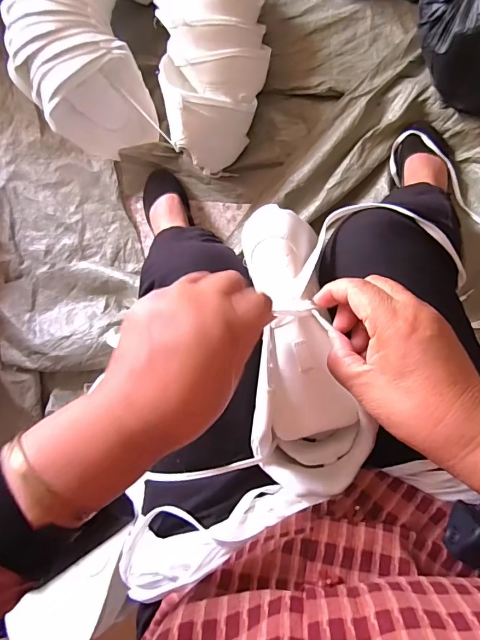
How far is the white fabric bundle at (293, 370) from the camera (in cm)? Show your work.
Edges: (295, 213), (308, 495)
Actual span ≈ 24.0 cm
Span in pixels = sqrt((308 - 295)^2 + (495 - 213)^2) = 282 px
Focal length ≈ 410 px
Distance from the camera = focal length * actual span / span in pixels = 410 * 24.0 / 282 = 34.9 cm
